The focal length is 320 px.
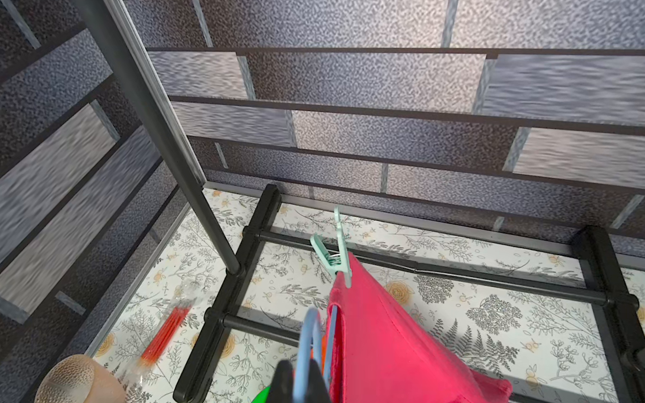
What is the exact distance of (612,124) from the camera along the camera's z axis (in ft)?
1.451

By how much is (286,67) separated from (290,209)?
273mm

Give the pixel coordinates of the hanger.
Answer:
(310, 332)

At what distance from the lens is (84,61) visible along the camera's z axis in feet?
1.529

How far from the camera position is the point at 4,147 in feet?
1.251

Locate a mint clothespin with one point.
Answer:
[338, 259]

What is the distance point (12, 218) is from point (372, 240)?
561 mm

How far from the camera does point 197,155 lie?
714 mm

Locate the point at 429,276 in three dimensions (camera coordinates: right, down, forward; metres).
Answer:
(0.169, 0.112, 0.538)

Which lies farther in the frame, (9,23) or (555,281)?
(555,281)

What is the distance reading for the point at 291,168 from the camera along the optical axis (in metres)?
0.654

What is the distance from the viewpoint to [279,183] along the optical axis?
70.0 cm

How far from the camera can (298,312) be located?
20.78 inches

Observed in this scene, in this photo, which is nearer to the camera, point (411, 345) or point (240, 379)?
point (411, 345)

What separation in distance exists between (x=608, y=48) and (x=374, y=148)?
301 mm

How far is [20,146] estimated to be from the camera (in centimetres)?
39.9

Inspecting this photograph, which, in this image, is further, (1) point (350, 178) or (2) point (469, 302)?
(1) point (350, 178)

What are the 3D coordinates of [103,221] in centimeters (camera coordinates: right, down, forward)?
(-40.4, 3.4, 54.9)

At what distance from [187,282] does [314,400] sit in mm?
564
